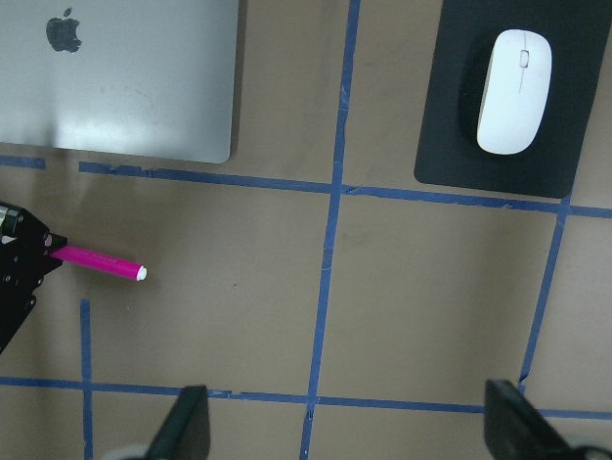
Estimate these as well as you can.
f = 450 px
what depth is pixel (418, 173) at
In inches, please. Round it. About 18 inches from the camera.
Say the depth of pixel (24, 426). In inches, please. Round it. Pixel (24, 426) sits about 20 inches away.
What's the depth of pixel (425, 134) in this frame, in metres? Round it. About 0.44 metres.
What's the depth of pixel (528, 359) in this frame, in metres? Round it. It's roughly 0.50 metres from the lens.
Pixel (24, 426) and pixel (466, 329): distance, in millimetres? About 495 millimetres, straight-line.
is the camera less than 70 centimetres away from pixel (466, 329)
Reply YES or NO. YES
